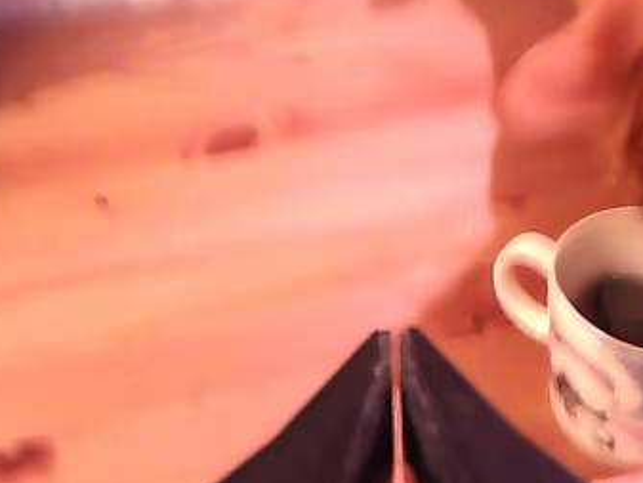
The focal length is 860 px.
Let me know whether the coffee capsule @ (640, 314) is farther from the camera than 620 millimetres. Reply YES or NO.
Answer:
NO
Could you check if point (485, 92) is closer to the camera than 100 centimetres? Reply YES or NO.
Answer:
YES
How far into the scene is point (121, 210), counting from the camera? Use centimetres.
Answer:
That's 53.3 centimetres.
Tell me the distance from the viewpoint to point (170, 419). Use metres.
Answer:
The camera is 0.421 metres from point (170, 419).
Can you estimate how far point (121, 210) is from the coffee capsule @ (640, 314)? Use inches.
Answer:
Looks like 12.0 inches.
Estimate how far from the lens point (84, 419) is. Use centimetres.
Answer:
Depth: 42.5 centimetres.
